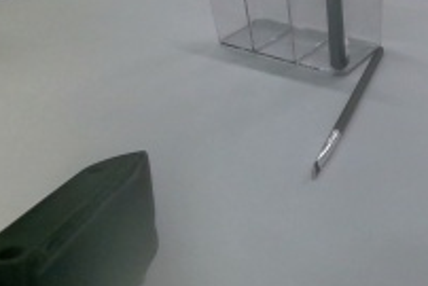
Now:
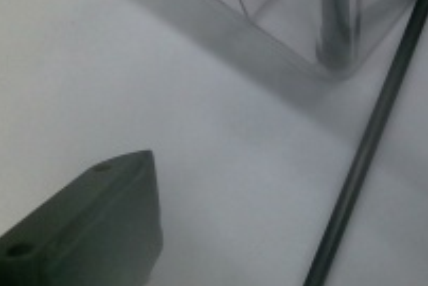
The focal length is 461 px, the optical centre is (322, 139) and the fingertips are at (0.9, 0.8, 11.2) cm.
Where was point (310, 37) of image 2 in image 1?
[327, 56]
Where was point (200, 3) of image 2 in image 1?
[270, 65]
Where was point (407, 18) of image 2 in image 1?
[368, 61]
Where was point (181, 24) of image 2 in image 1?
[260, 70]
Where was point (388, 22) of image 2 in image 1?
[359, 60]
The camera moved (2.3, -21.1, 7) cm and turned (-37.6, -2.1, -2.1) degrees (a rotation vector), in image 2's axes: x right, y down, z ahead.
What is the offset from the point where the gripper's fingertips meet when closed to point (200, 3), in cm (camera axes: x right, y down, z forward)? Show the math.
Match in image 1: (270, 65)
Lens distortion: small
Without the rotation = (270, 65) rotated by (37.6, 2.1, 2.1) degrees = (280, -352)
Shift in y = -352 - 3 = -355 px
Pixels from centre = -352 - 139 = -491 px
Depth = (focal length × move down - pixels from centre × move ahead) / shift = (461 × (-21.1) - (-491) × 7) / (-355) = (-9727.1 - (-3437)) / (-355) = -6290.1 / (-355) = 17.7 cm
Right of the camera = (x - centre x) × depth / focal length = (200 - 322) × 17.7 / 461 = -4.7 cm
Down from the camera = (y - centre y) × depth / focal length = (3 - 139) × 17.7 / 461 = -5.2 cm
Offset = (right, down, depth) - fingertips = (-4.7, -5.2, 17.7) - (0.9, 0.8, 11.2) = (-5.6, -6.0, 6.5) cm
Is that point where the fingertips would close? no
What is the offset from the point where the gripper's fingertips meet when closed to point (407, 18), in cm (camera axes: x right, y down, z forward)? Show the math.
Match in image 1: (368, 61)
Lens distortion: small
Without the rotation = (368, 61) rotated by (37.6, 2.1, 2.1) degrees = (422, -357)
Shift in y = -357 - 18 = -375 px
Pixels from centre = -357 - 139 = -496 px
Depth = (focal length × move down - pixels from centre × move ahead) / shift = (461 × (-21.1) - (-496) × 7) / (-375) = (-9727.1 - (-3472)) / (-375) = -6255.1 / (-375) = 16.7 cm
Right of the camera = (x - centre x) × depth / focal length = (407 - 322) × 16.7 / 461 = 3.1 cm
Down from the camera = (y - centre y) × depth / focal length = (18 - 139) × 16.7 / 461 = -4.4 cm
Offset = (right, down, depth) - fingertips = (3.1, -4.4, 16.7) - (0.9, 0.8, 11.2) = (2.2, -5.2, 5.5) cm
Is that point where the fingertips would close? no
